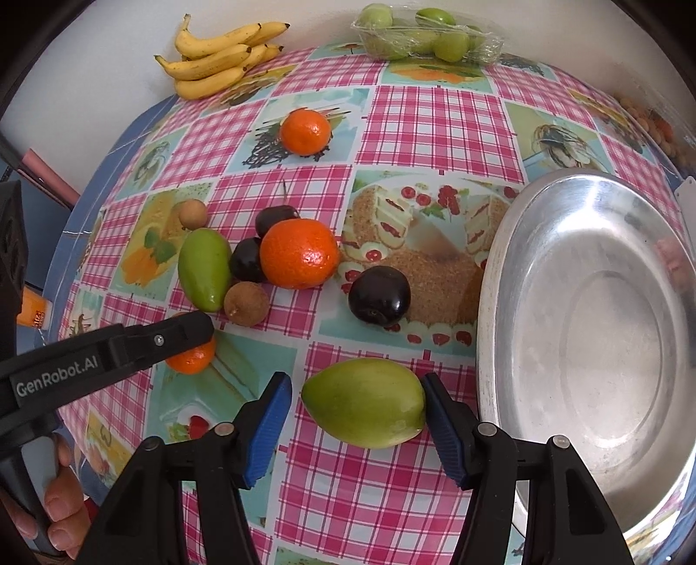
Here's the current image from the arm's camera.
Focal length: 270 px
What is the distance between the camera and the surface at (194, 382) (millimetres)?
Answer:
148 millimetres.
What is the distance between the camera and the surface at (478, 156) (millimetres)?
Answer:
159 millimetres.
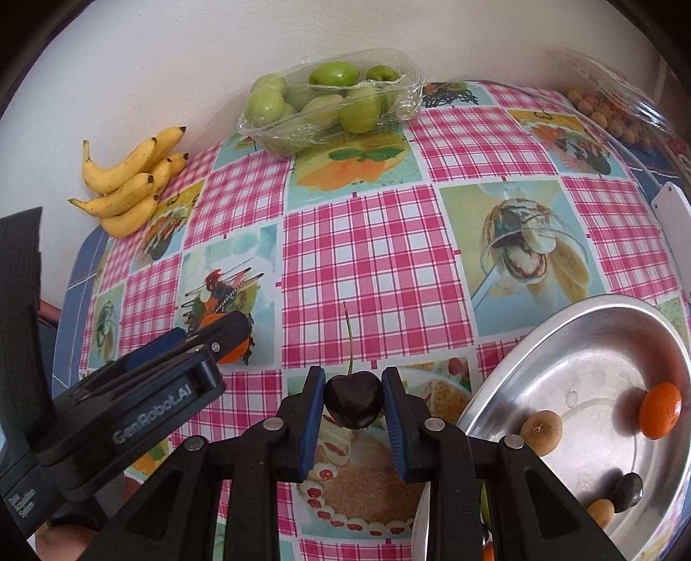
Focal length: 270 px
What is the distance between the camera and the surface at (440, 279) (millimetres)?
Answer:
163 millimetres.
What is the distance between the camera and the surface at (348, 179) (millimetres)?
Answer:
207 millimetres.
